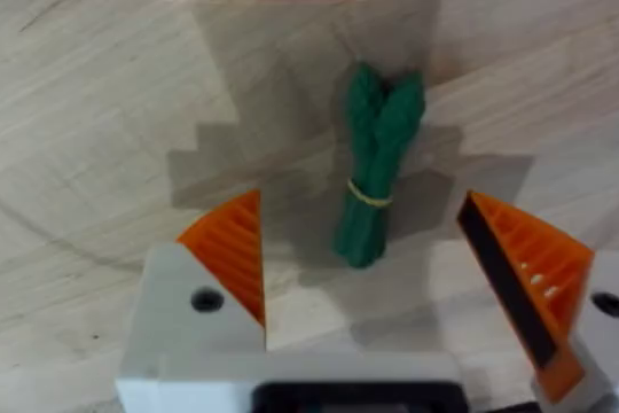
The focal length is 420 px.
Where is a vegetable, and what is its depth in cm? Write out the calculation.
Position in the image: (374, 161)
Edges: (359, 267), (389, 79)
Apparent span = √((389 - 359)² + (267 - 79)²) = 190 px
Actual span ≈ 8.9 cm
Depth = focal length · actual span / apparent span = 420 · 8.9 / 190 = 19.7 cm
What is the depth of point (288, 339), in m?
0.260
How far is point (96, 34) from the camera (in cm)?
17.7
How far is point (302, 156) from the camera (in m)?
0.204
